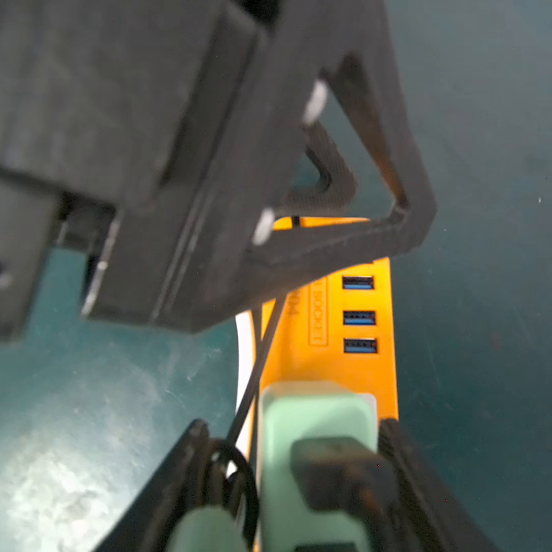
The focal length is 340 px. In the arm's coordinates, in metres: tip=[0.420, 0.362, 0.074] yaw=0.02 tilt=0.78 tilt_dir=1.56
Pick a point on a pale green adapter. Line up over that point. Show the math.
Pale green adapter: pixel (317, 423)
Going straight down, the gripper lands at: (290, 440)
Offset right in the picture ≈ 0.005 m
Offset up in the picture ≈ 0.008 m
Picture right, in the arm's axes = (cos(yaw), sin(yaw)) = (cos(0.02), sin(0.02)) = (1.000, 0.020)
Picture up, in the arm's axes = (-sin(yaw), cos(yaw)) = (-0.020, 1.000)
Move = offset right · picture right + offset up · picture up = 0.005 · (1.000, 0.020) + 0.008 · (-0.020, 1.000) = (0.005, 0.008) m
Target = tip + move = (0.420, 0.362) + (0.005, 0.008) = (0.425, 0.370) m
Length of the move = √(0.005² + 0.008²) = 0.009 m
Lined up before moving (within 0.02 m)? 0.009 < 0.02, so yes
